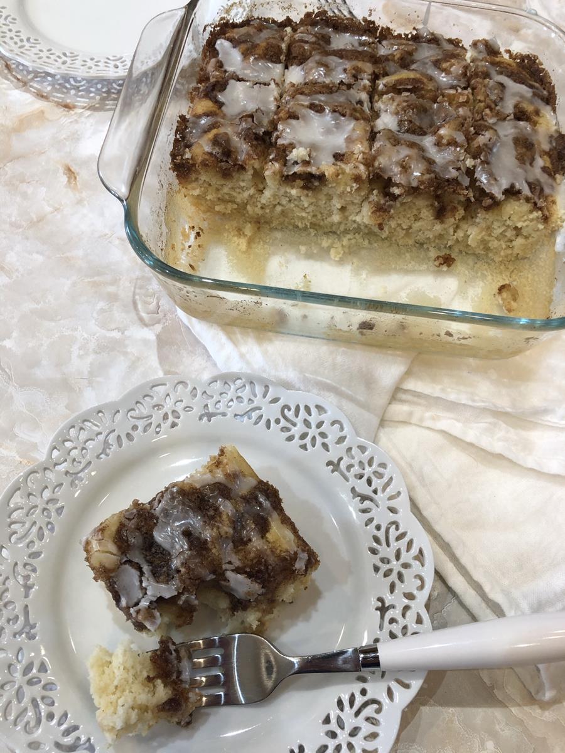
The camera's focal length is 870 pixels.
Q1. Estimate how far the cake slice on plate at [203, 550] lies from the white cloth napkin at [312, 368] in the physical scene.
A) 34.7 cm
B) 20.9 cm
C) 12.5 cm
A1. C

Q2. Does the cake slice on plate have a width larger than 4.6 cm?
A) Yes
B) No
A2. A

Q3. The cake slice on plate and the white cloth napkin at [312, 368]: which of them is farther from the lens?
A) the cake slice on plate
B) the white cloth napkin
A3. B

